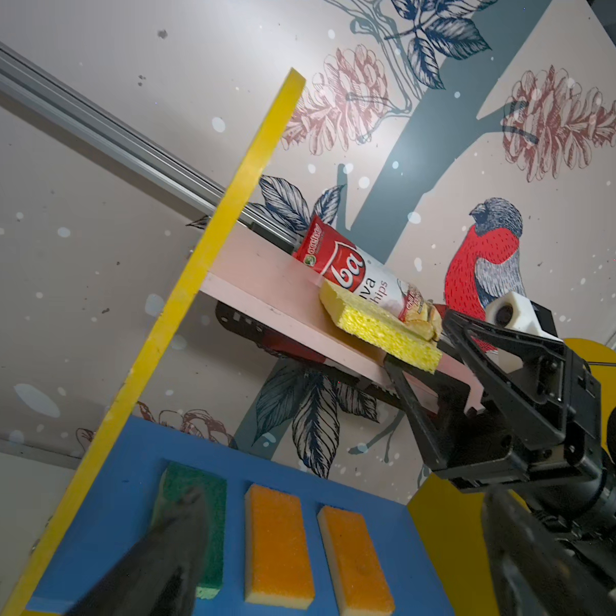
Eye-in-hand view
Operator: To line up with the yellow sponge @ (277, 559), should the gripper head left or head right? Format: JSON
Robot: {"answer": "left"}
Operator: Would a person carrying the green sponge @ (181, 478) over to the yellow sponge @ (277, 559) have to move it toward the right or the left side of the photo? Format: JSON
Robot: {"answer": "right"}
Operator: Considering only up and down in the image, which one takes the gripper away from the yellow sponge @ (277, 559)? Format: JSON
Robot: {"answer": "up"}
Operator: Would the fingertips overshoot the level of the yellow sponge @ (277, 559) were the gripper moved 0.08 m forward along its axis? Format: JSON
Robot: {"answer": false}
